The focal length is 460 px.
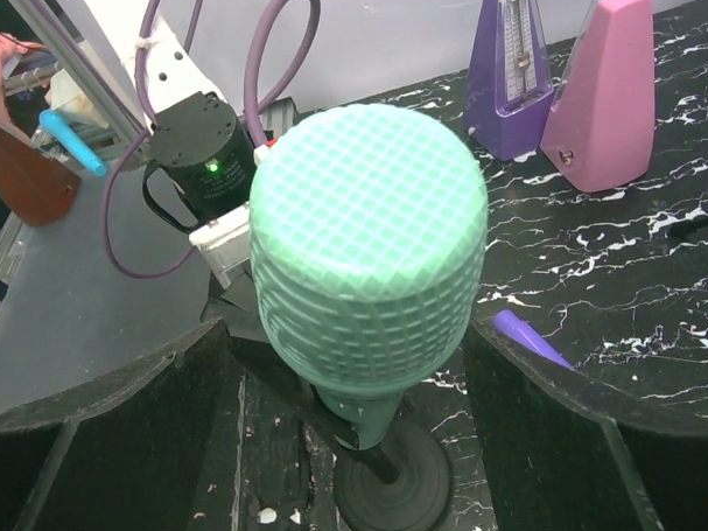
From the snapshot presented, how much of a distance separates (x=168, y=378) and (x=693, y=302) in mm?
504

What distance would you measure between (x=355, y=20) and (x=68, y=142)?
61.2 centimetres

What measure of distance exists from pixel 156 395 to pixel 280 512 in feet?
1.288

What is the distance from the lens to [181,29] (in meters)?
0.721

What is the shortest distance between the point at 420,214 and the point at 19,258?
0.910 m

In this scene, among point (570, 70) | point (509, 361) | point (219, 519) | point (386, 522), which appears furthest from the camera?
point (570, 70)

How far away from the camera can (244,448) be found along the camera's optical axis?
1.548 feet

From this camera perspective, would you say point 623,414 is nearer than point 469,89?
Yes

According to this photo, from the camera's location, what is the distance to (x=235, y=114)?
272 mm

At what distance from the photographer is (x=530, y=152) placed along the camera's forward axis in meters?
0.615

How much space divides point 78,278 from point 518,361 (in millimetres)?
763

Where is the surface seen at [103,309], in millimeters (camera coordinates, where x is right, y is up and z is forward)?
(-361, -64, 650)

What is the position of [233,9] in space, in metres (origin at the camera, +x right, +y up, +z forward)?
(-0.188, 0.401, 0.712)

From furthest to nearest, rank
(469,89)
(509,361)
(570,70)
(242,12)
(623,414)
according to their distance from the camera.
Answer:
(242,12)
(469,89)
(570,70)
(509,361)
(623,414)

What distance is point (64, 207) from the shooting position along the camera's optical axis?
0.822 meters

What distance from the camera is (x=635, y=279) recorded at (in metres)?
0.471

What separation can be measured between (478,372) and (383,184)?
0.213ft

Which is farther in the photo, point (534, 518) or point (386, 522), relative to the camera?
point (386, 522)

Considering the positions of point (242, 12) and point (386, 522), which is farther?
point (242, 12)

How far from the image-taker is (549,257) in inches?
20.18

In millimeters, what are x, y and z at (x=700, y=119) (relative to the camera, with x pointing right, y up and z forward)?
(435, 183, 574)

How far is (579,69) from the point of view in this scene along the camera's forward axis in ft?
1.591

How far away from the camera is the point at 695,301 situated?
0.442 meters
